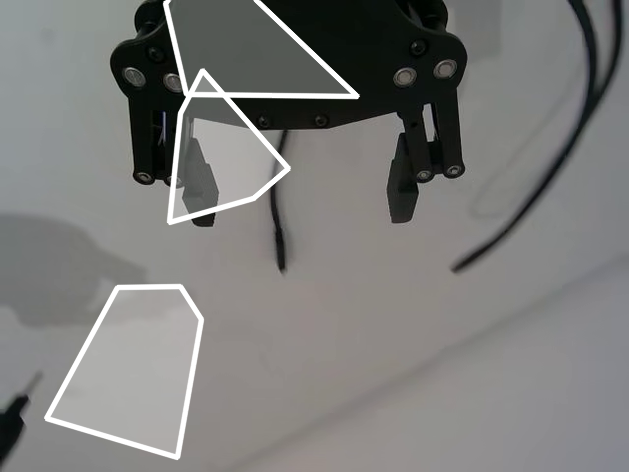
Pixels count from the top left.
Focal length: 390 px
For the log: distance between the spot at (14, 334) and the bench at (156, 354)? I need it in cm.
roughly 11.1 centimetres
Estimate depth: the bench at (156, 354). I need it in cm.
roughly 35.8 centimetres
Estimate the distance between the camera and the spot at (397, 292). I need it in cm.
roughly 38.2 centimetres
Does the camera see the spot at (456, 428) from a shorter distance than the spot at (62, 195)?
no
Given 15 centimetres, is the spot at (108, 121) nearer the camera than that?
no
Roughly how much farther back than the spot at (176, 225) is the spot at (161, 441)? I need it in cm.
roughly 22.0 centimetres
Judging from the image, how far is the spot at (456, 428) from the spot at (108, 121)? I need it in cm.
roughly 48.2 centimetres
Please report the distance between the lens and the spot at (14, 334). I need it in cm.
roughly 29.8 centimetres
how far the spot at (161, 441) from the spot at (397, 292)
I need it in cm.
roughly 35.9 centimetres
